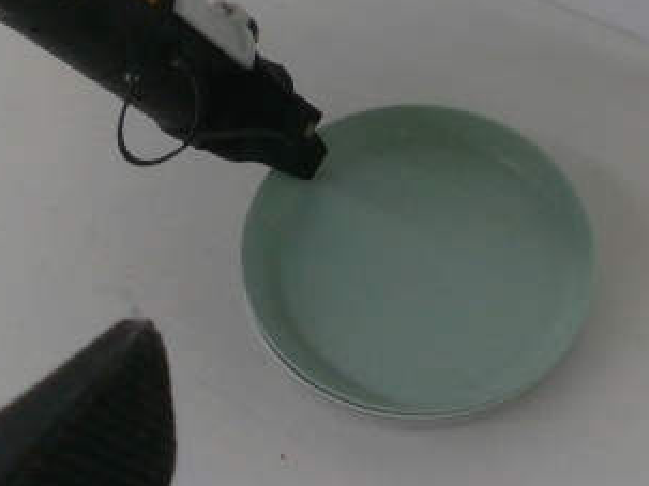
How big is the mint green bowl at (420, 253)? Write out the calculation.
True size: about 19.2 cm
Edge pixels: (243, 262), (592, 262)
Size in pixels = 592 - 243 = 349 px
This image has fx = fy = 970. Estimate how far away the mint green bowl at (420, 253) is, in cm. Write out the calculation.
Distance from the camera = focal length * true size / size in pixels = 970 * 19.2 / 349 = 53.4 cm
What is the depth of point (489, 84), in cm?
64.7
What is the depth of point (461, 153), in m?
0.60
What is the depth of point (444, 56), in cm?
66.3
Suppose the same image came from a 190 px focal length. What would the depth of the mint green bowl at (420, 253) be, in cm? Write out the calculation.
Distance from the camera = focal length * true size / size in pixels = 190 * 19.2 / 349 = 10.5 cm
